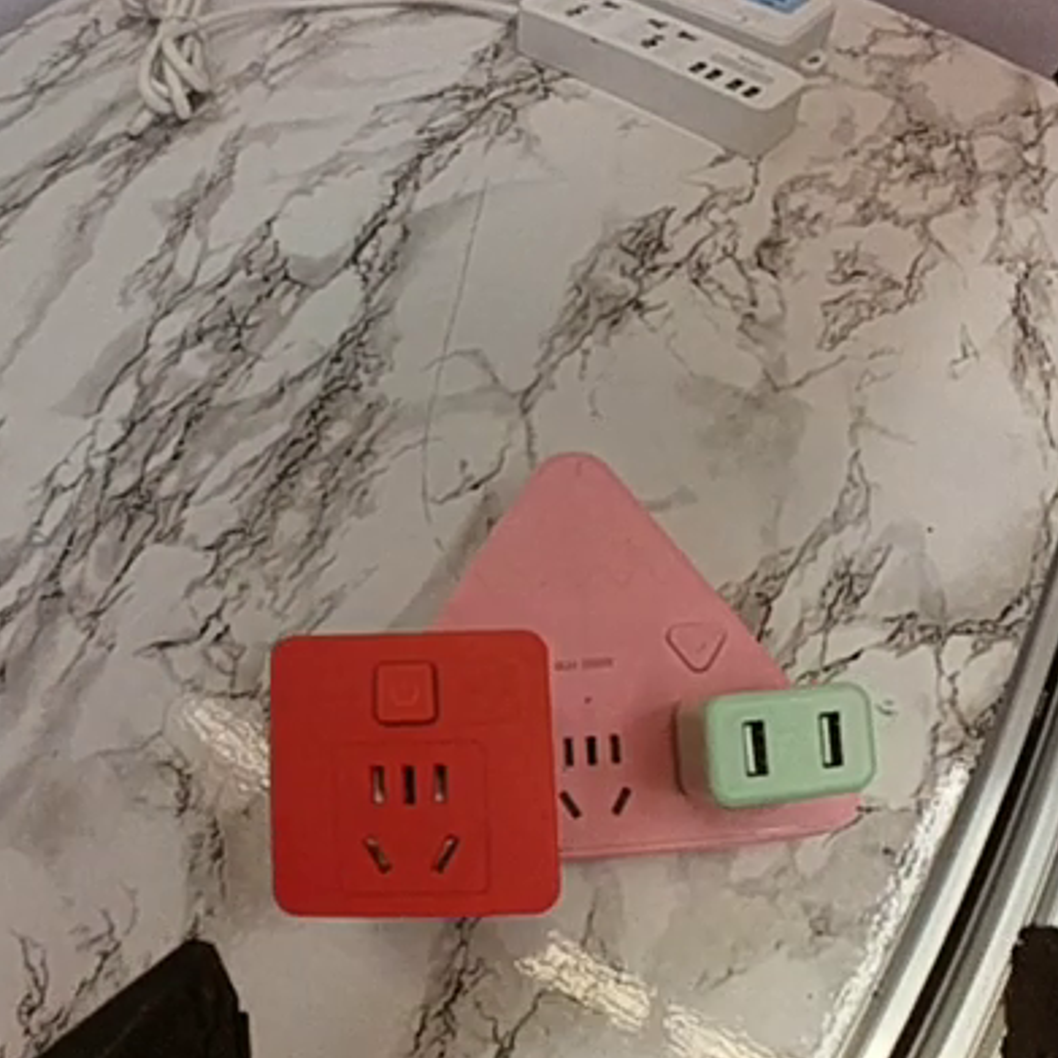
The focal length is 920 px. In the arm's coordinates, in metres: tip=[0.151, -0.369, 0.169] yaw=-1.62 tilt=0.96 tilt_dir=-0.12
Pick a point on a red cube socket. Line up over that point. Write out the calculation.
Red cube socket: at (412, 737)
Going straight down, the gripper lands at: (567, 1006)
Error right in the picture ≈ -0.036 m
Error up in the picture ≈ 0.053 m
Picture right, in the arm's axes = (cos(yaw), sin(yaw)) = (cos(-1.62), sin(-1.62)) = (-0.049, -0.999)
Picture up, in the arm's axes = (-sin(yaw), cos(yaw)) = (0.999, -0.049)
Move = error right * picture right + error up * picture up = -0.036 * (-0.049, -0.999) + 0.053 * (0.999, -0.049) = (0.055, 0.033) m
New position = tip + move = (0.151, -0.369) + (0.055, 0.033) = (0.206, -0.336) m
Distance to move = sqrt(0.055^2 + 0.033^2) = 0.064 m
Lined up to begin with (within 0.02 m)? 0.064 >= 0.02, so no
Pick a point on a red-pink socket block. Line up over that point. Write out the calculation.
Red-pink socket block: at (580, 572)
Going straight down, the gripper lands at: (567, 1006)
Error right in the picture ≈ 0.000 m
Error up in the picture ≈ 0.117 m
Picture right, in the arm's axes = (cos(yaw), sin(yaw)) = (cos(-1.62), sin(-1.62)) = (-0.049, -0.999)
Picture up, in the arm's axes = (-sin(yaw), cos(yaw)) = (0.999, -0.049)
Move = error right * picture right + error up * picture up = 0.000 * (-0.049, -0.999) + 0.117 * (0.999, -0.049) = (0.117, -0.006) m
New position = tip + move = (0.151, -0.369) + (0.117, -0.006) = (0.268, -0.375) m
Distance to move = sqrt(0.117^2 + (-0.006)^2) = 0.117 m
Lined up to begin with (within 0.02 m)? 0.117 >= 0.02, so no
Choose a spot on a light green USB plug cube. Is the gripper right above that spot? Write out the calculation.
Light green USB plug cube: at (761, 748)
Going straight down, the gripper lands at: (567, 1006)
Error right in the picture ≈ 0.039 m
Error up in the picture ≈ 0.056 m
Picture right, in the arm's axes = (cos(yaw), sin(yaw)) = (cos(-1.62), sin(-1.62)) = (-0.049, -0.999)
Picture up, in the arm's axes = (-sin(yaw), cos(yaw)) = (0.999, -0.049)
Move = error right * picture right + error up * picture up = 0.039 * (-0.049, -0.999) + 0.056 * (0.999, -0.049) = (0.054, -0.042) m
New position = tip + move = (0.151, -0.369) + (0.054, -0.042) = (0.205, -0.411) m
Distance to move = sqrt(0.054^2 + (-0.042)^2) = 0.068 m
Lined up (within 0.02 m)? 0.068 >= 0.02, so no
